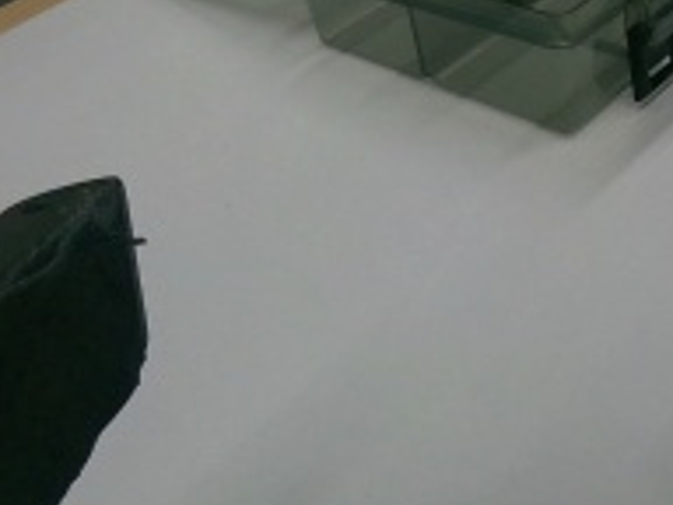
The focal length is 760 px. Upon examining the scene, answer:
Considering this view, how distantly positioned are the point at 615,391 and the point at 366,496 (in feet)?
0.188

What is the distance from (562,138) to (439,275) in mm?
64

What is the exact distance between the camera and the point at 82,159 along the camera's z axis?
29.2 centimetres

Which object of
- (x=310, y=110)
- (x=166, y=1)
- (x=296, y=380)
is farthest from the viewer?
(x=166, y=1)

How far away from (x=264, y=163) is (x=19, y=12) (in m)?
0.246

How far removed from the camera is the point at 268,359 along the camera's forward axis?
19.4cm

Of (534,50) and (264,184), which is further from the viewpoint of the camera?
(264,184)

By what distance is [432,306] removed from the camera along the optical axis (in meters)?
0.191

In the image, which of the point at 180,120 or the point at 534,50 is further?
the point at 180,120

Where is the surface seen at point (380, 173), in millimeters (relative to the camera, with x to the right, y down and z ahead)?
(14, -25, 238)

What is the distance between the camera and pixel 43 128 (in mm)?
319

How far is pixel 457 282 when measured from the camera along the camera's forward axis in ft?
0.639

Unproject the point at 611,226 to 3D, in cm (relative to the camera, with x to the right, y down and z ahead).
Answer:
(7.3, -0.7, 19.4)

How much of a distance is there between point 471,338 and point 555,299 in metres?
0.023

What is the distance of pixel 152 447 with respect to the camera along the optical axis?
0.184 metres

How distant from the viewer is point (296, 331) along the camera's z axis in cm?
19.8

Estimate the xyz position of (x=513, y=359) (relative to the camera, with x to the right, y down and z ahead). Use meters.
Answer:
(0.041, 0.025, 0.172)

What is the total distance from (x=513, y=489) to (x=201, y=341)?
0.093 m

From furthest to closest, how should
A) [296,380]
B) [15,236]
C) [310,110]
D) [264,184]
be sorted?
[310,110]
[264,184]
[296,380]
[15,236]

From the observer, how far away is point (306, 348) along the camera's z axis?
193 mm

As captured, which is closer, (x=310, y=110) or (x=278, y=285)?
(x=278, y=285)

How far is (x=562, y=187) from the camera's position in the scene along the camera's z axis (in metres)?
0.209

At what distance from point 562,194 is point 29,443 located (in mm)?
164
